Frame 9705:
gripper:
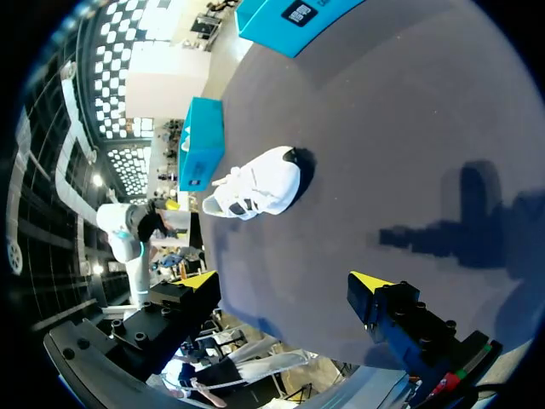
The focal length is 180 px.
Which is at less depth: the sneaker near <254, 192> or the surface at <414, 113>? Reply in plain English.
Going with the surface at <414, 113>.
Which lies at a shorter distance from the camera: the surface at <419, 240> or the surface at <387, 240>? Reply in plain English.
The surface at <419, 240> sits closer.
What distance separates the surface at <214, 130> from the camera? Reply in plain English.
I'd estimate 605 mm.
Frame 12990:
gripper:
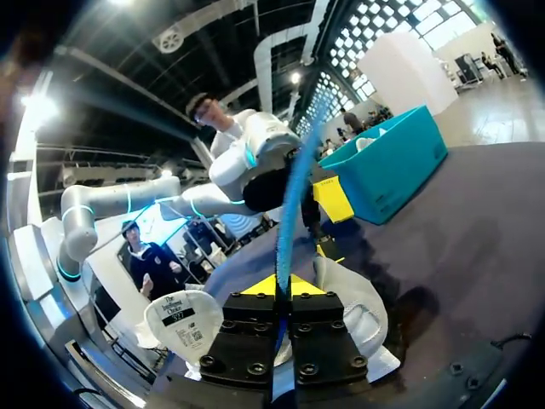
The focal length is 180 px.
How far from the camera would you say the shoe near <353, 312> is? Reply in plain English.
Maybe 102 mm.
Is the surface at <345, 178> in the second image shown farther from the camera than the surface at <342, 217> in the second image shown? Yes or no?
yes
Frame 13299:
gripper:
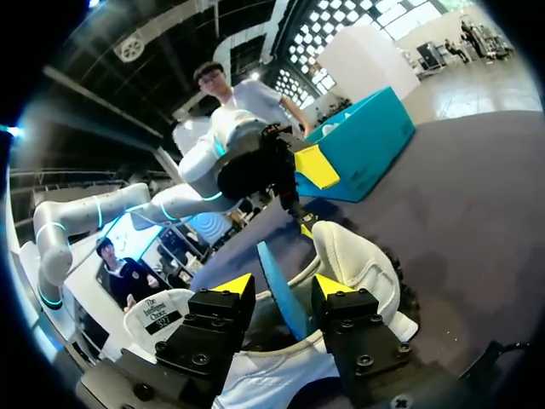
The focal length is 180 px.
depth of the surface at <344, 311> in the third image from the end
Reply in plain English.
253 mm.
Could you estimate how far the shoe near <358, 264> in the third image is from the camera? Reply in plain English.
Close to 106 mm.
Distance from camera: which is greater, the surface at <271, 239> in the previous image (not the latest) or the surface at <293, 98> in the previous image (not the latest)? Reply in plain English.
The surface at <293, 98> in the previous image (not the latest) sits farther back.
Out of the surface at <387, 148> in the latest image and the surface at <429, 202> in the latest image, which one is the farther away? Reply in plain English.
My answer is the surface at <387, 148> in the latest image.
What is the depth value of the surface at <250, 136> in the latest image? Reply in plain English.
247 mm from the camera.
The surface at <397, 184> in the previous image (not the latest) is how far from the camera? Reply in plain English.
Looks like 293 mm.
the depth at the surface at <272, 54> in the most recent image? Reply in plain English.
The camera is 5247 mm from the surface at <272, 54> in the most recent image.
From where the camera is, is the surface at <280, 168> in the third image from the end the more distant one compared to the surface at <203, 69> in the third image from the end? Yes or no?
no
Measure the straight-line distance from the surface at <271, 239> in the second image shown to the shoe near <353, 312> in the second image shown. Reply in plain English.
Looks like 625 mm.
